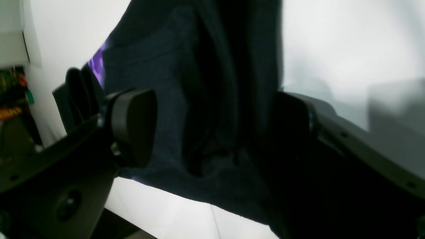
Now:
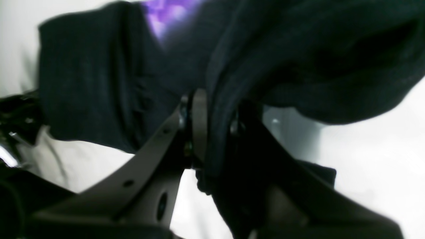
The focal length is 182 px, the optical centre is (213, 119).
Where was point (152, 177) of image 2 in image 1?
on the gripper
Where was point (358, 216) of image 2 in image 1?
on the gripper
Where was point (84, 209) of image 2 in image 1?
on the gripper
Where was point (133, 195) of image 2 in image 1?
on the gripper
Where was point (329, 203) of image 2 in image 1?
on the gripper
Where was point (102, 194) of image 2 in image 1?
on the gripper
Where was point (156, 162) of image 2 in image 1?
on the gripper
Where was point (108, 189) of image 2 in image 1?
on the gripper
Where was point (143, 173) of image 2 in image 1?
on the gripper
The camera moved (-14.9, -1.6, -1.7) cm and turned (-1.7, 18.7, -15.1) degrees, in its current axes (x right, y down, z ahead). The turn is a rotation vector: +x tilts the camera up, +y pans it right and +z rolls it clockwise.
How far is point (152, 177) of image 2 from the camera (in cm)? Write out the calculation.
Same point in image 1: it moves with the camera, so can't triangulate
Estimated depth ≈ 6.0 cm
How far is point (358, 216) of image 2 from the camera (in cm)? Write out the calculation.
Same point in image 1: it moves with the camera, so can't triangulate
Estimated depth ≈ 4.6 cm
